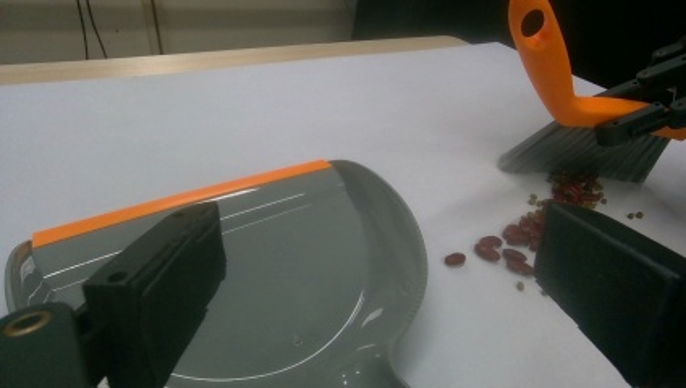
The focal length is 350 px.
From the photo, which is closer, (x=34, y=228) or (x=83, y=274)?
(x=83, y=274)

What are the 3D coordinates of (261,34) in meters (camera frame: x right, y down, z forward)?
(-0.352, -0.684, 1.498)

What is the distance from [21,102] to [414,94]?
1.161 feet

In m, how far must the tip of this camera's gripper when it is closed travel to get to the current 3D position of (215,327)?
0.10

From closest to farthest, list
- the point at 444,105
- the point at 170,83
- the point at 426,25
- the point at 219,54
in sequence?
the point at 170,83 → the point at 444,105 → the point at 219,54 → the point at 426,25

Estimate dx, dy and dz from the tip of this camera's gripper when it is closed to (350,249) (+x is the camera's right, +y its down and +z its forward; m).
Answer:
(-0.006, 0.025, 0.093)

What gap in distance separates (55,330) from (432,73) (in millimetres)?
469

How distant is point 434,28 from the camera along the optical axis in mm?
1257

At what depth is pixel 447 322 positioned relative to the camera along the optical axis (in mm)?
182

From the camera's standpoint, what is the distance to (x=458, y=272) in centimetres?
20.8

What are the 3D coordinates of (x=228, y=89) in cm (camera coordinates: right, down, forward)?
(-10.9, -10.0, 33.4)

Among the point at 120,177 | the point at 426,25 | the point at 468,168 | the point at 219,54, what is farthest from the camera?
the point at 426,25

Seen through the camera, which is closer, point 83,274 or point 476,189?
point 83,274

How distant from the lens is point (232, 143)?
27.0cm

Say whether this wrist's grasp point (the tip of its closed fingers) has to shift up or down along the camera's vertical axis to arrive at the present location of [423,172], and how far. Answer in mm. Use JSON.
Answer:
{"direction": "up", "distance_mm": 25}

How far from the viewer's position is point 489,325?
0.18 m

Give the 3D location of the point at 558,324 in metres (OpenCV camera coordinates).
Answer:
(0.118, 0.071, 0.191)

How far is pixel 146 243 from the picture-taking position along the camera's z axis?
0.07 meters

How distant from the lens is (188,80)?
334 mm

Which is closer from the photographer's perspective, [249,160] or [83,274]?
[83,274]

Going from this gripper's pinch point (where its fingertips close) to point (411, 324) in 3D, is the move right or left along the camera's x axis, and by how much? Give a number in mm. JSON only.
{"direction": "right", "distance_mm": 25}

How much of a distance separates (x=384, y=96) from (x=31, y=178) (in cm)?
30.3

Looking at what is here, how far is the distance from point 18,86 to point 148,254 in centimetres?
32.5

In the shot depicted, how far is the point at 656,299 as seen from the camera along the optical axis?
0.201ft

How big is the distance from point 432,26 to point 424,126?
1.10 metres

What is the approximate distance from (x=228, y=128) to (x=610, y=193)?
331 millimetres

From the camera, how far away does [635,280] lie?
0.213ft
